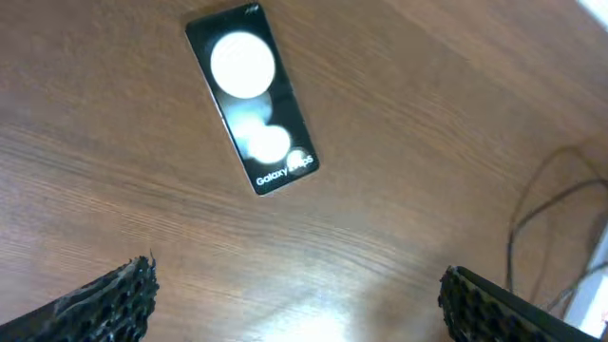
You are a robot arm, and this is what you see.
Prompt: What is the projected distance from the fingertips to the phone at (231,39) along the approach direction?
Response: It's 0.216 meters.

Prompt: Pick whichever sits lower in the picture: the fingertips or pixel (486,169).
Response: The fingertips are lower in the picture.

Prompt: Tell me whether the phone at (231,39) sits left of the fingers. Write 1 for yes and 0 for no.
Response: 1

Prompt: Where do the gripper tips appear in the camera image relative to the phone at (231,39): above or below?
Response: The gripper tips appear below the phone at (231,39) in the camera image.

